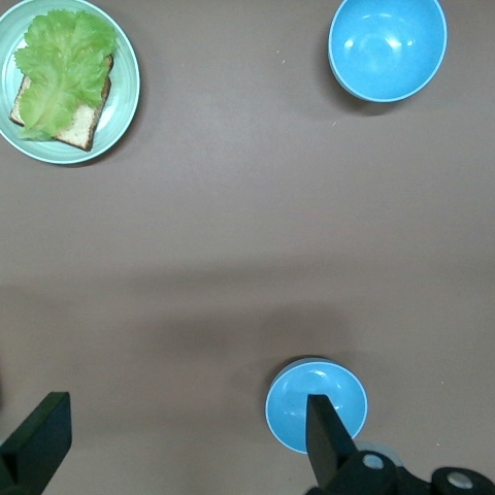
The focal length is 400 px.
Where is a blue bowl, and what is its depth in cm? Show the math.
Pixel: (388, 43)
Edges: (328, 51), (444, 51)
Span in pixels = 444 - 328 = 116 px
Actual span ≈ 13.0 cm
Distance = focal length × actual span / span in pixels = 400 × 13.0 / 116 = 44.8 cm
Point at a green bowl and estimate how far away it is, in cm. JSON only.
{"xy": [0, 77], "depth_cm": 49.8}
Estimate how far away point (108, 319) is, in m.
0.558
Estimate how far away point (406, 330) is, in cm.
55.4
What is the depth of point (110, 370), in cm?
57.1
